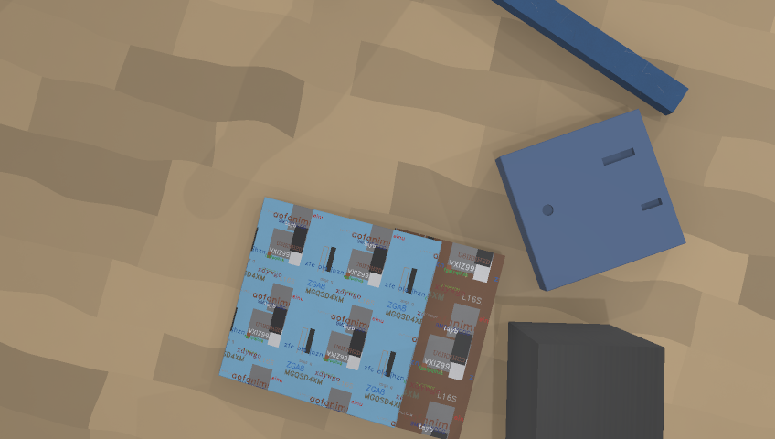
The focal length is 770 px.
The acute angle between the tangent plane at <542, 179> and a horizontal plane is 0°.
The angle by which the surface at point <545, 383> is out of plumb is 90°.
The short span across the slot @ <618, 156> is 0.005 metres.
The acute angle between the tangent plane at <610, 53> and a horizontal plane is 0°.
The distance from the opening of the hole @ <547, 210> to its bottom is 0.004 metres.
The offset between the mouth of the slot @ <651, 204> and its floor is 0.006 metres.
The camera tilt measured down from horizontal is 89°.
